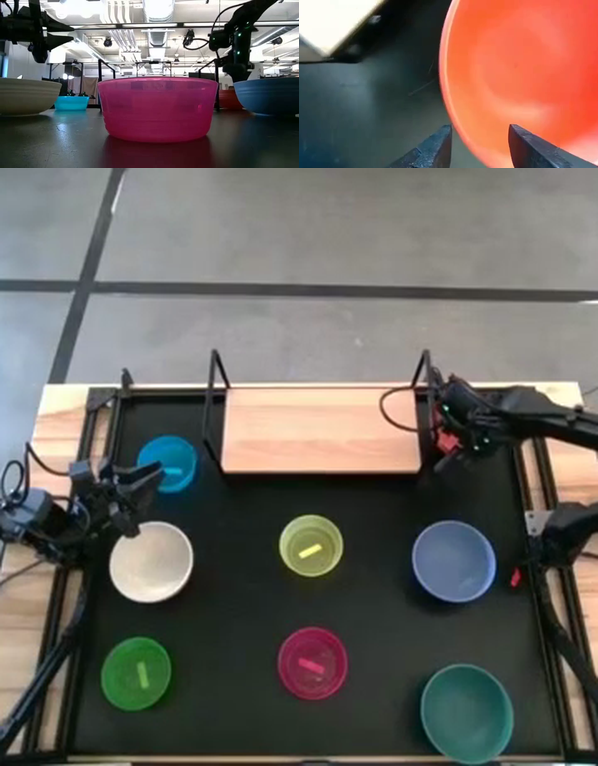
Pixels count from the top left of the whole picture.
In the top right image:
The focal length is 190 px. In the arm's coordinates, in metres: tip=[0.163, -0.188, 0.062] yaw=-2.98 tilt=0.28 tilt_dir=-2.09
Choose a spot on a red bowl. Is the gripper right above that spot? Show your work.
Red bowl: at (554, 75)
Where the gripper would land: (477, 127)
Gap right in the image ≈ 0.081 m
Gap up in the image ≈ 0.036 m
Image right, in the arm's axes = (cos(yaw), sin(yaw)) = (cos(-2.98), sin(-2.98)) = (-0.987, -0.161)
Image up, in the arm's axes = (-sin(yaw), cos(yaw)) = (0.161, -0.987)
Move = gap right * image right + gap up * image up = 0.081 * (-0.987, -0.161) + 0.036 * (0.161, -0.987) = (-0.074, -0.049) m
Goal = tip + move = (0.163, -0.188) + (-0.074, -0.049) = (0.089, -0.237) m
Distance to move = sqrt((-0.074)^2 + (-0.049)^2) = 0.089 m
Lined up (within 0.02 m)? 0.089 >= 0.02, so no
